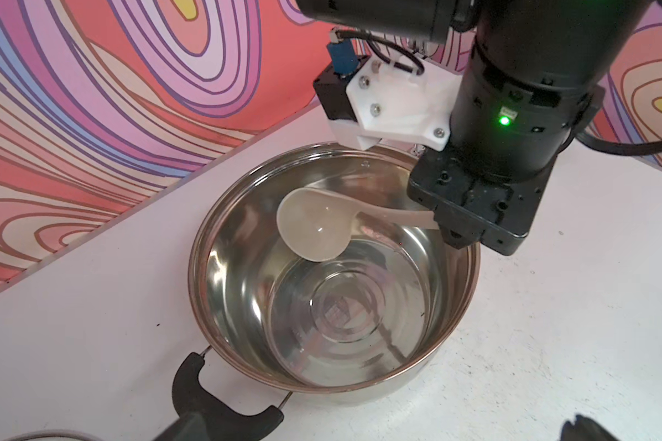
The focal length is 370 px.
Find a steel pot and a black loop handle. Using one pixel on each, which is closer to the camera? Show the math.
Steel pot: pixel (334, 329), depth ~ 41.5 cm
Black loop handle: pixel (234, 431), depth ~ 24.6 cm
Depths: 24.6 < 41.5
Answer: black loop handle
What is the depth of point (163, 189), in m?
0.57
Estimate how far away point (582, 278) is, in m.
0.46
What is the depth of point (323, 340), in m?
0.41
